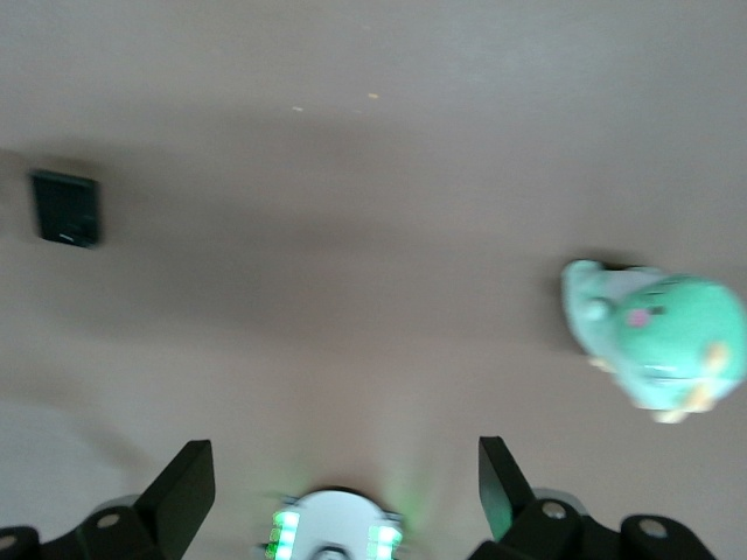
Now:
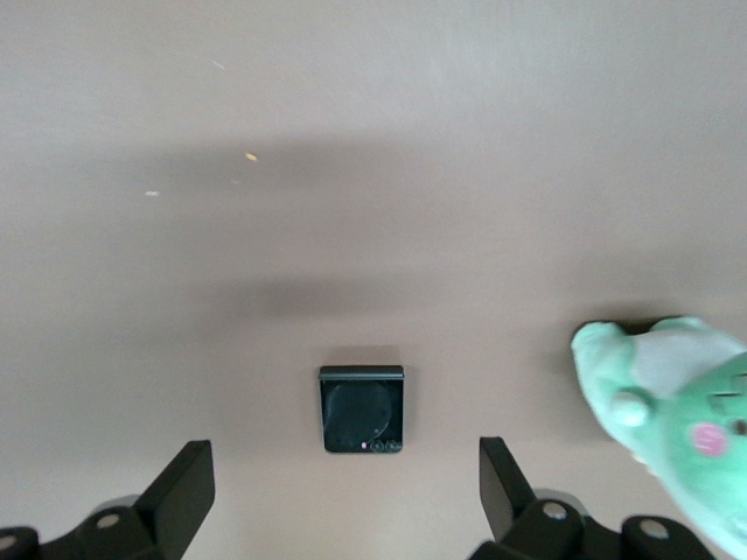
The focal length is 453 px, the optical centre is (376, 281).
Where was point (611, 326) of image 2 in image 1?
[595, 263]
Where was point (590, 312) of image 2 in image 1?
[582, 252]
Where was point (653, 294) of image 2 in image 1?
[628, 246]
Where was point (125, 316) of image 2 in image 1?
[253, 195]
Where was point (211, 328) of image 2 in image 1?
[313, 215]
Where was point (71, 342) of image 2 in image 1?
[209, 208]
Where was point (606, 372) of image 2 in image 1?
[584, 288]
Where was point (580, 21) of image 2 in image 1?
[616, 43]
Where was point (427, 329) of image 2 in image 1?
[466, 243]
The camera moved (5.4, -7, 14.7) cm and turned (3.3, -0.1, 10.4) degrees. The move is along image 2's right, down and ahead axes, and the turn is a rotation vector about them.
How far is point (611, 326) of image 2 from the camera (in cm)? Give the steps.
Match in image 1: (595, 263)
Lens distortion: small
With the camera's turn undone = (595, 263) rotated by (-3.3, 0.1, -10.4) degrees = (591, 250)
Shift in y = 250 - 326 = -76 px
Pixels from centre = 250 - 281 = -31 px
Depth = (focal length * move down - pixels from centre * move ahead) / shift = (453 * (-7) - (-31) * 14.7) / (-76) = (-3171 - (-455.7)) / (-76) = -2715.3 / (-76) = 35.7 cm
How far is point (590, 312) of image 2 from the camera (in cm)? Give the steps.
Match in image 1: (582, 252)
Lens distortion: small
With the camera's turn undone = (582, 252) rotated by (-3.3, 0.1, -10.4) degrees = (576, 241)
Shift in y = 241 - 312 = -71 px
Pixels from centre = 241 - 281 = -40 px
Depth = (focal length * move down - pixels from centre * move ahead) / shift = (453 * (-7) - (-40) * 14.7) / (-71) = (-3171 - (-588)) / (-71) = -2583 / (-71) = 36.4 cm
